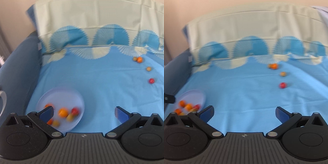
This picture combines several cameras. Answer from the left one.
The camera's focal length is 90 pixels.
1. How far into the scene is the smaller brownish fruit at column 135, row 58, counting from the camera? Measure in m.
Approximately 0.494 m.
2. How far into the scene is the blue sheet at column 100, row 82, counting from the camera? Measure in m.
Approximately 0.437 m.
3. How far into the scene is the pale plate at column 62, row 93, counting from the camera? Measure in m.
Approximately 0.400 m.
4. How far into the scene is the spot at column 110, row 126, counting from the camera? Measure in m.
Approximately 0.302 m.
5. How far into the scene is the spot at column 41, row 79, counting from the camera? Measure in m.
Approximately 0.479 m.
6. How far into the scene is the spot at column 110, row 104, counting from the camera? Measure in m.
Approximately 0.361 m.
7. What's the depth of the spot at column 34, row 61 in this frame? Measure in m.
Approximately 0.495 m.
